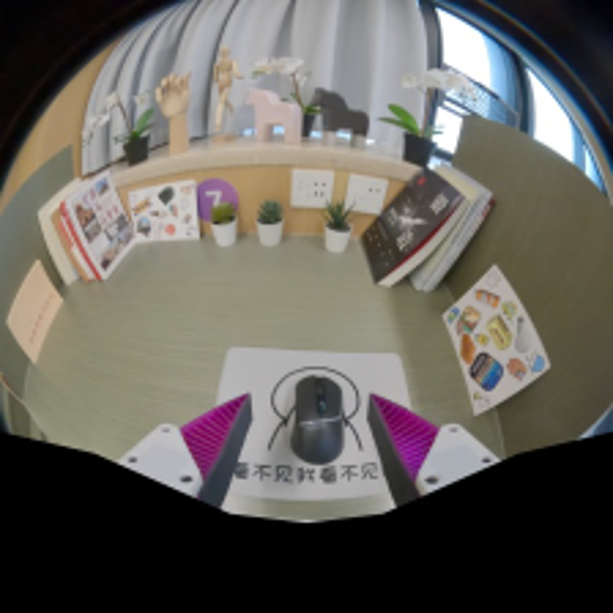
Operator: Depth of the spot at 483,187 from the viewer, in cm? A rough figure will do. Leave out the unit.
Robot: 29
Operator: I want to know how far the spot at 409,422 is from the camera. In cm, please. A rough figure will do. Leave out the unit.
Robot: 11
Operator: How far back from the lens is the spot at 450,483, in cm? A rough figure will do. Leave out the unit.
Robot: 5
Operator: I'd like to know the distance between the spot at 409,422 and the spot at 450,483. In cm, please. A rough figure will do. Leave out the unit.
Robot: 5
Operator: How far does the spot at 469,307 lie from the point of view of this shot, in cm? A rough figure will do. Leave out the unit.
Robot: 35
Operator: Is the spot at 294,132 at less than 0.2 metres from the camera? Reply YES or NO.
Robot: NO
